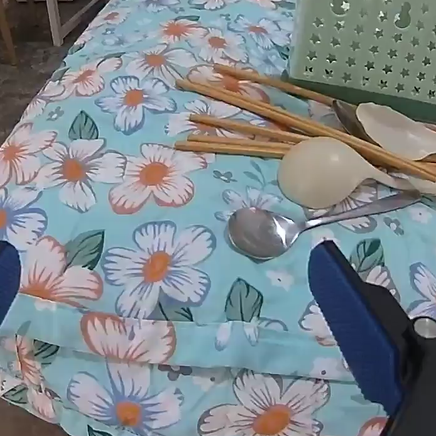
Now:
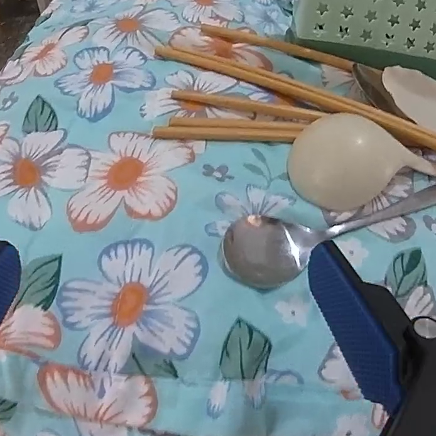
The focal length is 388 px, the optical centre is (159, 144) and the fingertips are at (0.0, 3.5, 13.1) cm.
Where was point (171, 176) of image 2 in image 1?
[189, 177]
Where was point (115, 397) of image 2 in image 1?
[143, 339]
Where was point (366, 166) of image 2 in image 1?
[338, 177]
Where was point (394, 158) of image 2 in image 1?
[361, 172]
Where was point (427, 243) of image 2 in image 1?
[386, 236]
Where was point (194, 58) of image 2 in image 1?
[207, 90]
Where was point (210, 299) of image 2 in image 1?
[218, 264]
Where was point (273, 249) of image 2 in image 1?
[265, 232]
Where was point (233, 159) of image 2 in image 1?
[236, 167]
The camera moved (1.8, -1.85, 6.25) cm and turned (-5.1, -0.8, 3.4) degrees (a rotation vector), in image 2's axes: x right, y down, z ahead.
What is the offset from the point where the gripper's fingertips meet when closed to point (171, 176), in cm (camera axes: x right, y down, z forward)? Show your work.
In image 1: (189, 177)
Lens distortion: small
With the camera's turn undone = (189, 177) rotated by (5.1, 0.8, -3.4) degrees = (195, 140)
Parallax in y = 140 - 176 = -36 px
Pixels from centre = 140 - 144 = -4 px
Depth = (focal length * move down - pixels from centre * move ahead) / parallax = (388 * (-1.85) - (-4) * 6.25) / (-36) = (-717.8 - (-25)) / (-36) = -692.8 / (-36) = 19.2 cm
Right of the camera = (x - centre x) * depth / focal length = (171 - 159) * 19.2 / 388 = 0.6 cm
Down from the camera = (y - centre y) * depth / focal length = (176 - 144) * 19.2 / 388 = 1.6 cm
Offset = (right, down, depth) - fingertips = (0.6, 1.6, 19.2) - (0.0, 3.5, 13.1) = (0.6, -1.9, 6.1) cm
Would closing now pinch that exact spot? no
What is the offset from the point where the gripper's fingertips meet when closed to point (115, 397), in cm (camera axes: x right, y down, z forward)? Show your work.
In image 1: (143, 339)
Lens distortion: too large to triangulate
Depth ~ 13.7 cm
Right of the camera ~ -1.9 cm
Down from the camera ~ 10.7 cm
Offset = (right, down, depth) - fingertips = (-1.9, 10.7, 13.7) - (0.0, 3.5, 13.1) = (-1.9, 7.2, 0.6) cm
Would closing now pinch that exact spot? no
